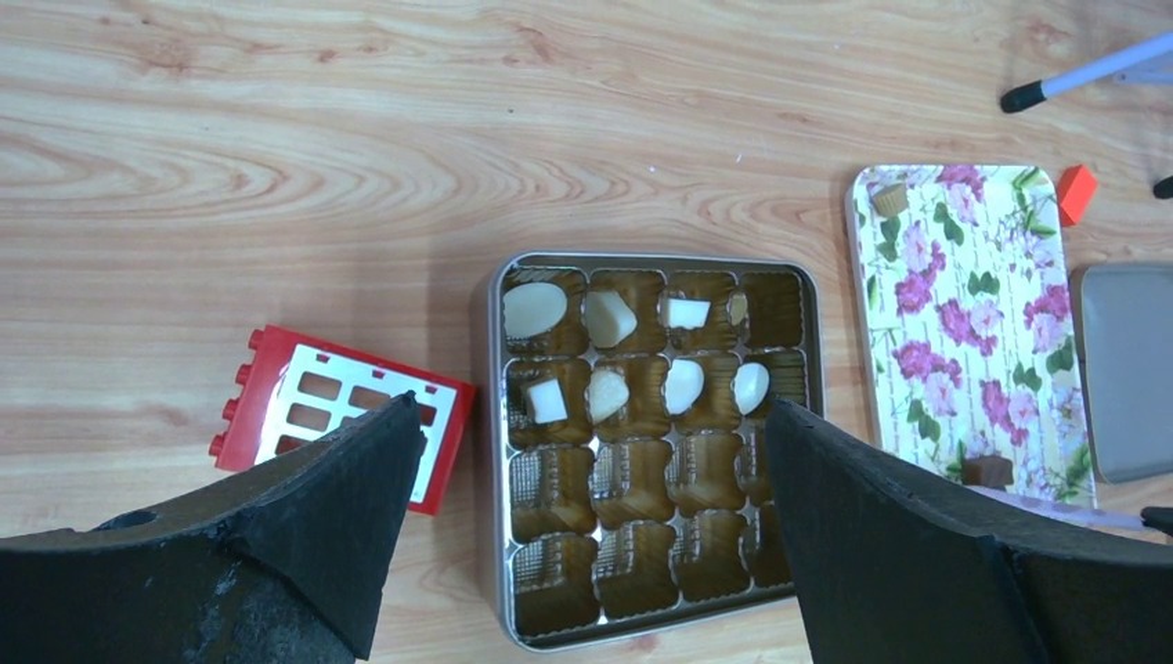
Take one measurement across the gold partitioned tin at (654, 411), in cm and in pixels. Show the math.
Physical size ~ 18.5 cm
Endpoints: (654, 255), (654, 628)
Size in pixels = 628 - 255 = 373 px
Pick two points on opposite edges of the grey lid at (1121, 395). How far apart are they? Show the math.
Physical size ~ 19.1 cm
Endpoints: (1121, 263), (1121, 482)
Size in pixels = 482 - 263 = 219 px
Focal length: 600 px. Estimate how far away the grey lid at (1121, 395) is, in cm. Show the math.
Distance = focal length * physical size / size in pixels = 600 * 19.1 / 219 = 52.3 cm
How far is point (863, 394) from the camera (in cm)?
41.5
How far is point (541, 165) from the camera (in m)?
0.340
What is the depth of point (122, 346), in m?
0.264
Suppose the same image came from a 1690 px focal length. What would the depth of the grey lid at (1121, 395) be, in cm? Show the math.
Distance = focal length * physical size / size in pixels = 1690 * 19.1 / 219 = 147.4 cm
